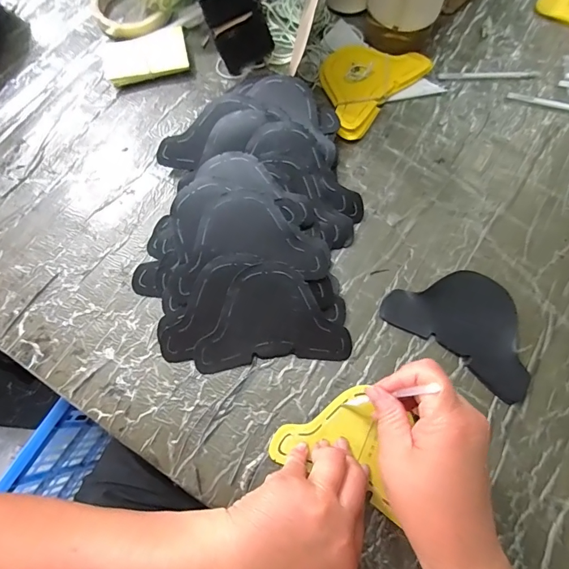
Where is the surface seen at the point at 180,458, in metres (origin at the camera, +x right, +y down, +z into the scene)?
(-0.085, 0.142, 0.326)

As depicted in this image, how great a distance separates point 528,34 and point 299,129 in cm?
31.8

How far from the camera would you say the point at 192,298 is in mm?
352

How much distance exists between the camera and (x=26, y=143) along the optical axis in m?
0.437

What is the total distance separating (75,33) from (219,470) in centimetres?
52.5

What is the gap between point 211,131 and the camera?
1.306 feet

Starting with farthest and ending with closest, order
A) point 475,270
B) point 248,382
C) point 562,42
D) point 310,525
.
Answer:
point 562,42 → point 475,270 → point 248,382 → point 310,525

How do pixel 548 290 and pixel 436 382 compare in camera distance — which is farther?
pixel 548 290

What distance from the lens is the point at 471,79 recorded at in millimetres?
455

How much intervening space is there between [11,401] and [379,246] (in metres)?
0.658

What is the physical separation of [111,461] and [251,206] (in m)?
0.310

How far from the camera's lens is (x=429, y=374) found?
0.837 feet

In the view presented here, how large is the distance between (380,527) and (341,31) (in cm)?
50.8

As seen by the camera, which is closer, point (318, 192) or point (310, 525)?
point (310, 525)

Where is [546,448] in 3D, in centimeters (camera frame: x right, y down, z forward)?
(21.3, 13.3, 32.7)

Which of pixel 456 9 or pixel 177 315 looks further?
pixel 456 9

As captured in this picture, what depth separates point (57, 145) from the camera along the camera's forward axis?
434mm

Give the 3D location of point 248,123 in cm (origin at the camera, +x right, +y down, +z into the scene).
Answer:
(-3.5, -15.7, 39.1)

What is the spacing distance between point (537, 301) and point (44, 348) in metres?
0.448

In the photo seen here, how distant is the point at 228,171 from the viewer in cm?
37.9

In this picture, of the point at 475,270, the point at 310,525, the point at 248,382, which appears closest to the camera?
the point at 310,525

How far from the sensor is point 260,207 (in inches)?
13.92

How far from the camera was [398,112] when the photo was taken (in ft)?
1.449
